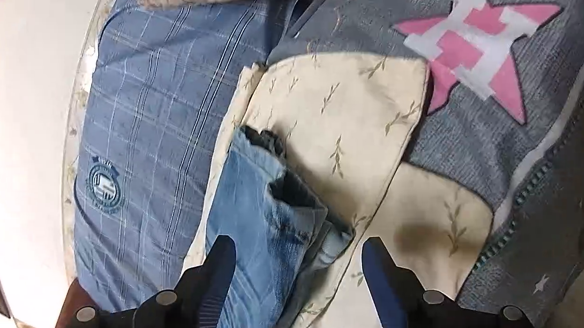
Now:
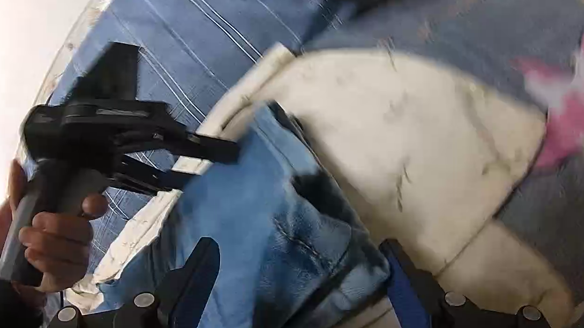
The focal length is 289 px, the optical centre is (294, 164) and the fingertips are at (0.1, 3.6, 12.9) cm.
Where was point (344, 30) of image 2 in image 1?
[289, 36]
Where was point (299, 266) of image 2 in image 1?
[290, 242]
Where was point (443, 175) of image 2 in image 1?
[363, 141]
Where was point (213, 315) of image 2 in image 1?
[252, 295]
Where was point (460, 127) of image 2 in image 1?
[368, 99]
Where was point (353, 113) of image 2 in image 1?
[300, 112]
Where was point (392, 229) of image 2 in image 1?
[339, 193]
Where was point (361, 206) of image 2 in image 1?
[317, 185]
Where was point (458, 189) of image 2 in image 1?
[375, 149]
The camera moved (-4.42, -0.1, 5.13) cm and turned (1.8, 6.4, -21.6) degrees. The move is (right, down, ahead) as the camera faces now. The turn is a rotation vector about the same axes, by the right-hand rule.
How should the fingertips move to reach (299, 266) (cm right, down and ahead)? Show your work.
In image 1: (290, 242)
Lens distortion: small
Without the rotation = (290, 242) rotated by (-1.8, -6.4, 21.6) degrees = (227, 240)
Parallax in x = 227 - 299 = -72 px
Pixels from centre = 227 - 294 = -67 px
Depth = (focal length · move right - pixels from centre · move ahead) / parallax = (289 · (-4.42) - (-67) · 5.13) / (-72) = (-1277.38 - (-343.71)) / (-72) = -933.67 / (-72) = 13.0 cm
Right of the camera ≈ 0.2 cm
Down from the camera ≈ 4.8 cm
From the fingertips = (right, down, depth) - fingertips = (0.2, 4.8, 13.0) - (0.1, 3.6, 12.9) = (0.1, 1.2, 0.1) cm
Between the fingers? maybe
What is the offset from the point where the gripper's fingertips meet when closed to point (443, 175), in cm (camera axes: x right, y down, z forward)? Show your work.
In image 1: (363, 141)
Lens distortion: too large to triangulate
Depth ≈ 11.8 cm
Right of the camera ≈ 6.7 cm
Down from the camera ≈ 0.5 cm
From the fingertips = (right, down, depth) - fingertips = (6.7, 0.5, 11.8) - (0.1, 3.6, 12.9) = (6.6, -3.1, -1.1) cm
Between the fingers? no
